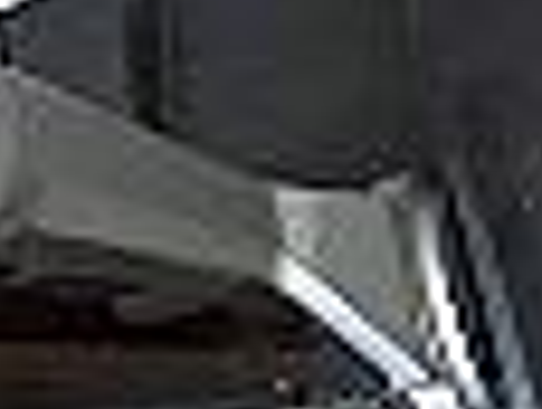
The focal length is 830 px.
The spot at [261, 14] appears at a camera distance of 0.559 m.
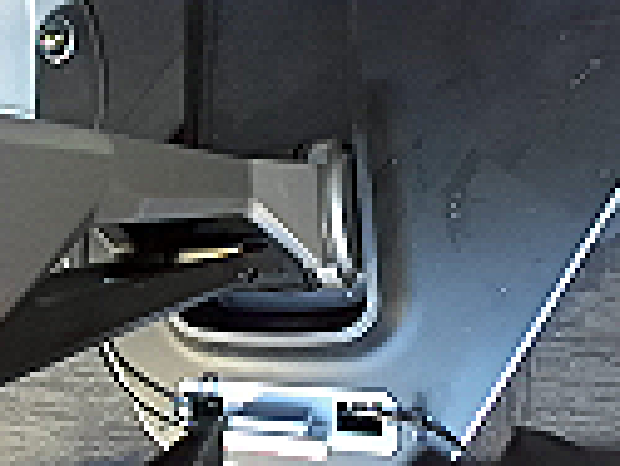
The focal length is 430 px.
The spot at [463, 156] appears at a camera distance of 0.375 m.
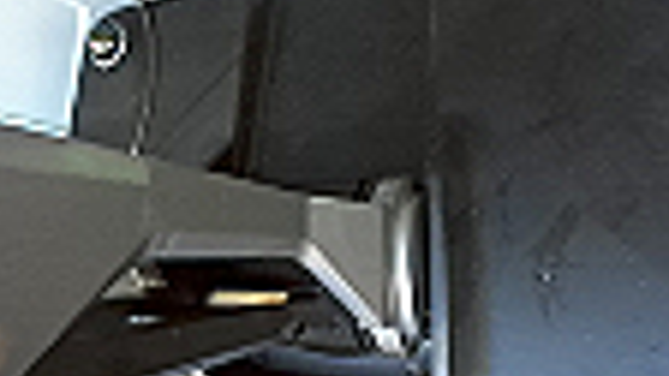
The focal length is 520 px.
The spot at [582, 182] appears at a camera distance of 0.382 m.
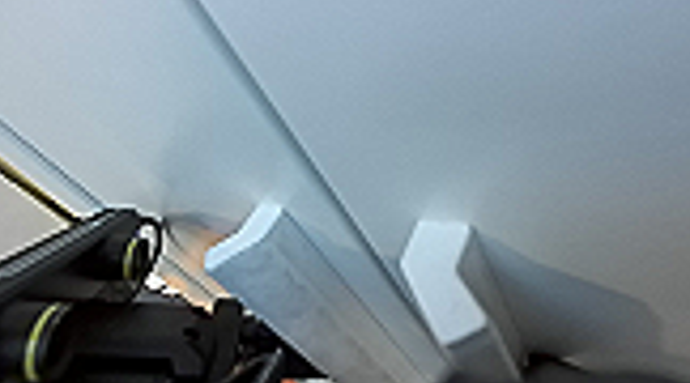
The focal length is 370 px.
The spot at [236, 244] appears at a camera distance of 0.135 m.
